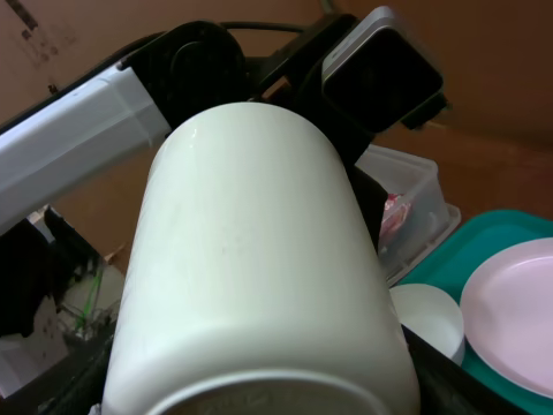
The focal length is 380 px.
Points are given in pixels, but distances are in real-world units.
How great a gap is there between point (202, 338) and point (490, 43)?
0.633 m

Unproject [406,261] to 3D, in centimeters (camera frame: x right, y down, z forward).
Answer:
(18.4, 7.6, 54.5)

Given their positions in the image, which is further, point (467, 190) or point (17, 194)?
point (467, 190)

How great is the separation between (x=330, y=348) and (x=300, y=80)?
204mm

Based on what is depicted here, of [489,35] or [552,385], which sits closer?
[552,385]

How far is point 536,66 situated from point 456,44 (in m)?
0.130

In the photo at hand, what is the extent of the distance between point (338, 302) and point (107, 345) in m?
0.049

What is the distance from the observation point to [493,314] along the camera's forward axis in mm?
424

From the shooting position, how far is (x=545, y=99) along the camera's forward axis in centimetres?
52.9

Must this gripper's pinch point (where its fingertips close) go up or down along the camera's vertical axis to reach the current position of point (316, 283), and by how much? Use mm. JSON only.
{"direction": "up", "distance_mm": 21}

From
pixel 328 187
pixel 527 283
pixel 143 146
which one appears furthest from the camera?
pixel 527 283

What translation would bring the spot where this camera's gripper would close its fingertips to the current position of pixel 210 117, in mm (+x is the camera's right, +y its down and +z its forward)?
(-14, -61, 15)

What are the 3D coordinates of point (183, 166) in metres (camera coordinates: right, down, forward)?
(-0.024, -0.010, 0.095)

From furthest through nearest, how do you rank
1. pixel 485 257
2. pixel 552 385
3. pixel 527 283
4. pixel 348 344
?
pixel 485 257, pixel 527 283, pixel 552 385, pixel 348 344

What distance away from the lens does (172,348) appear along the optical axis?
6.0 cm

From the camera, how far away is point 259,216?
77mm

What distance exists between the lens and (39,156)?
8.93 inches

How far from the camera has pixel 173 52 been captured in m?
0.210

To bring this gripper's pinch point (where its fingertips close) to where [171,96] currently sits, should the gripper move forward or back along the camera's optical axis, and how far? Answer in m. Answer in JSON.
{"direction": "forward", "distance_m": 0.126}

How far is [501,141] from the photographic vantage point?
0.641 metres

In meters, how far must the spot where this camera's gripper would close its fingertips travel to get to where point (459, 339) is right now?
0.362

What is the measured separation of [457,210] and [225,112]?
54.1 cm

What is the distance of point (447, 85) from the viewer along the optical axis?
676 millimetres

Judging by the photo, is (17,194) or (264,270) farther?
(17,194)

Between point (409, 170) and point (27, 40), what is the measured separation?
2.517ft

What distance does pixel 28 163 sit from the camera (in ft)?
0.747

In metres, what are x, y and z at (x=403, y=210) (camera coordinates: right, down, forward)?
(0.168, 0.004, 0.505)
